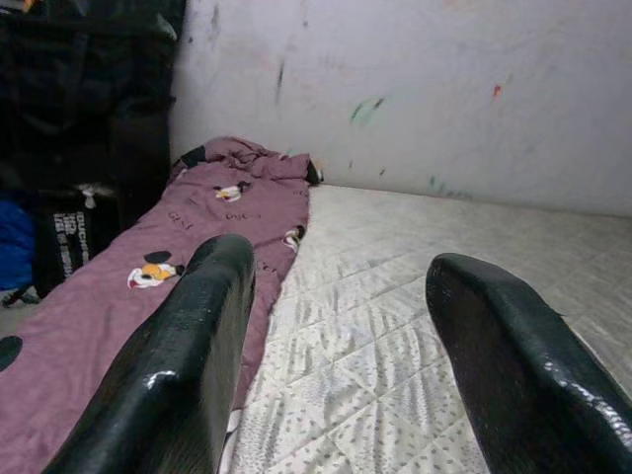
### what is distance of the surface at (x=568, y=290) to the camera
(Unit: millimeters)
It's roughly 924 millimeters from the lens.

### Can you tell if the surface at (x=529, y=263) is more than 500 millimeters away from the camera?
Yes.

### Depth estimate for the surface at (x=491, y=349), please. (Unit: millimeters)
Approximately 71 millimeters.

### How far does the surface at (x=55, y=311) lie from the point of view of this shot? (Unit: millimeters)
About 688 millimeters from the camera.

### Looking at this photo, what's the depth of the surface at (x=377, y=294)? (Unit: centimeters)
Looks like 83.8 centimeters.

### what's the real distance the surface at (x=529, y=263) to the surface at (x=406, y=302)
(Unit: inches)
Somewhere around 17.0 inches.

